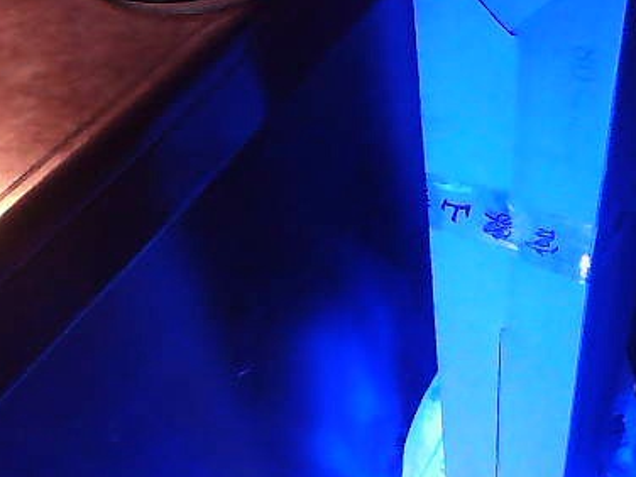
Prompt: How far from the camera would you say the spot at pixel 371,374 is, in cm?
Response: Depth: 84.2 centimetres.

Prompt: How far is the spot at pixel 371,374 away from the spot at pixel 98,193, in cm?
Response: The distance is about 55.6 centimetres.

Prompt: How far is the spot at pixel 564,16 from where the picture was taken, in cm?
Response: Its depth is about 36.2 centimetres.

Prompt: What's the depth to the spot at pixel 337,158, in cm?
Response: 65.1 centimetres from the camera.

